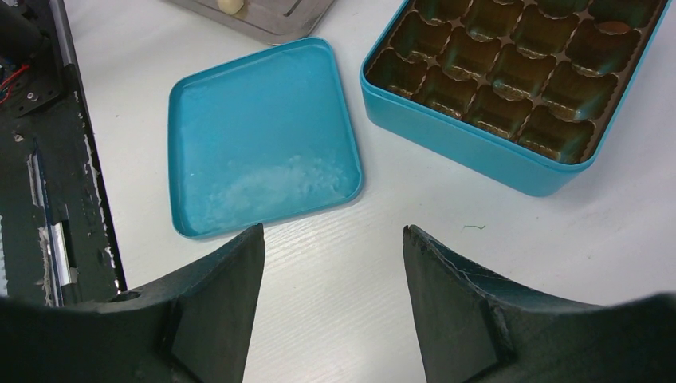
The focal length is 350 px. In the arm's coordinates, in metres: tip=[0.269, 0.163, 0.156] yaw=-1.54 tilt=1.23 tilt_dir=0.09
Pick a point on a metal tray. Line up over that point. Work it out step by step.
Metal tray: pixel (277, 21)
Where the gripper would land: (364, 270)
Error right in the picture ~ -0.090 m
Error up in the picture ~ 0.278 m
Picture right, in the arm's axes = (cos(yaw), sin(yaw)) = (cos(-1.54), sin(-1.54)) = (0.031, -1.000)
Picture up, in the arm's axes = (-sin(yaw), cos(yaw)) = (1.000, 0.031)
Move = error right * picture right + error up * picture up = -0.090 * (0.031, -1.000) + 0.278 * (1.000, 0.031) = (0.275, 0.099) m
New position = tip + move = (0.269, 0.163) + (0.275, 0.099) = (0.544, 0.262) m
Length of the move = sqrt(0.275**2 + 0.099**2) = 0.292 m
Lined up before moving (within 0.02 m)? 0.292 >= 0.02, so no
